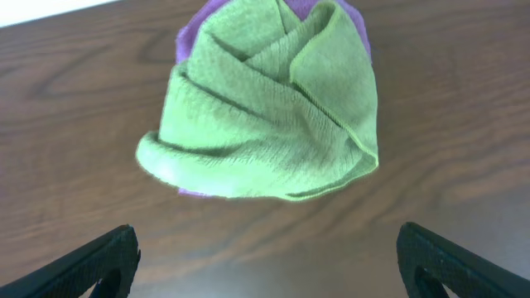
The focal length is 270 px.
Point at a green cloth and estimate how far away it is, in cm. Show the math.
Position in the image: (266, 135)
Opposite edges: (166, 100), (376, 100)
Apparent size = 376 - 166 = 210 px
True size: about 18.2 cm
Distance from the camera = focal length * true size / apparent size = 270 * 18.2 / 210 = 23.4 cm
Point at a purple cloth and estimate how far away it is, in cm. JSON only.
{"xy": [186, 41], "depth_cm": 24.5}
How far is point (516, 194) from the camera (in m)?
0.277
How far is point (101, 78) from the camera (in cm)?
32.3
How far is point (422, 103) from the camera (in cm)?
30.3
